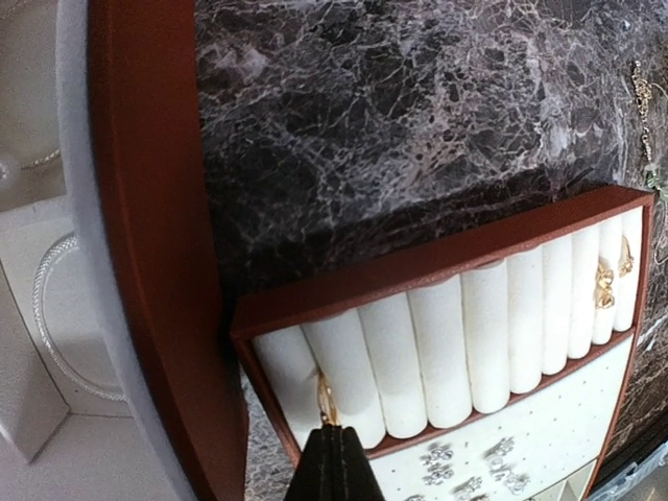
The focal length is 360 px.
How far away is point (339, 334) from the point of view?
0.310ft

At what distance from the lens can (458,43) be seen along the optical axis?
3.78 inches

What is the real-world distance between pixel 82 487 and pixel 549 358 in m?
0.164

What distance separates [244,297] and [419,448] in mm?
79

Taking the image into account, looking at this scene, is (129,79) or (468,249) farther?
(468,249)

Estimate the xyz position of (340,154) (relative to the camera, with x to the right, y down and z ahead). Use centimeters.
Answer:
(0.5, -2.8, 10.2)

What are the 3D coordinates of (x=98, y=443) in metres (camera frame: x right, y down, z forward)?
(-0.081, 0.068, 0.098)

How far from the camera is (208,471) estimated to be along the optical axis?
0.063 meters

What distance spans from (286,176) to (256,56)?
3.7cm

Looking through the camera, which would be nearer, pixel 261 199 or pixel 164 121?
pixel 164 121

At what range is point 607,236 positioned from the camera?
0.098m

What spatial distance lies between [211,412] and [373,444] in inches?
2.39

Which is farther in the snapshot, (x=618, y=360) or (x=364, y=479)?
(x=618, y=360)

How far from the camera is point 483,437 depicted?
114 mm

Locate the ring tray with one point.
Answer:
(418,273)

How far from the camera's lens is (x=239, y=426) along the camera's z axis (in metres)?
0.102

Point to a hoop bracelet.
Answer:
(39,303)

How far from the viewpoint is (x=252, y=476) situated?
13.5 cm

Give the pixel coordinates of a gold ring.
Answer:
[326,401]

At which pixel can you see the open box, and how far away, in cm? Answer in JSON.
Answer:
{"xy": [147, 209], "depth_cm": 5.4}

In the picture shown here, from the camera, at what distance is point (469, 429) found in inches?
4.37
